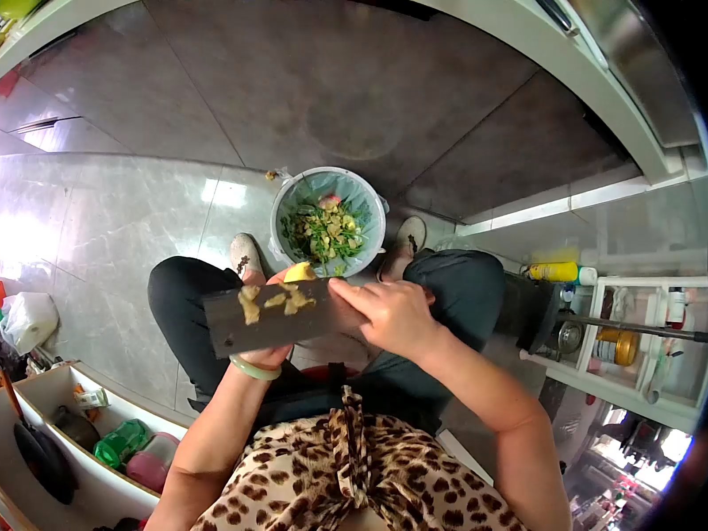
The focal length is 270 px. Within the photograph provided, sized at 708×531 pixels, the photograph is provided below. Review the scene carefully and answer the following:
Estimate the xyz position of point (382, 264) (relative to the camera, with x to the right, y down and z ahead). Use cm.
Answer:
(9.1, -0.2, 86.2)

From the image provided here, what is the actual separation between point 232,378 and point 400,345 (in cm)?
21.2

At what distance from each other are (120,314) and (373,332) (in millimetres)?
992

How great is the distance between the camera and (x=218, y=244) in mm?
794

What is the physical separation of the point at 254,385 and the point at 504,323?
1036 mm

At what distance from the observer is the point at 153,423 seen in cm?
68.5

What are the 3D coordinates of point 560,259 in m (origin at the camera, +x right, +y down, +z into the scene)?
(0.793, -0.022, 0.812)

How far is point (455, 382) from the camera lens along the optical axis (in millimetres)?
308

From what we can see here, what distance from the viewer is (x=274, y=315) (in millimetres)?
274

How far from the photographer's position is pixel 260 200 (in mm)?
817

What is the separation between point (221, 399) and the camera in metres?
0.284

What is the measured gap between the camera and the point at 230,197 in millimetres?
814

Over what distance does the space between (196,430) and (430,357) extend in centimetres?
31.4

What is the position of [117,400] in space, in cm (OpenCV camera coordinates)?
(-88.4, 53.8, 64.3)

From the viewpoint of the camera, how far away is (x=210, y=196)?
80.6cm

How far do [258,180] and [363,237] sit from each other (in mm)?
414

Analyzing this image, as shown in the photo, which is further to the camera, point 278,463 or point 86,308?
point 86,308

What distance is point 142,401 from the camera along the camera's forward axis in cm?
67.1

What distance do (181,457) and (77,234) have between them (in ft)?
3.768

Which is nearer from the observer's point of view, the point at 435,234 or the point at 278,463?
the point at 278,463
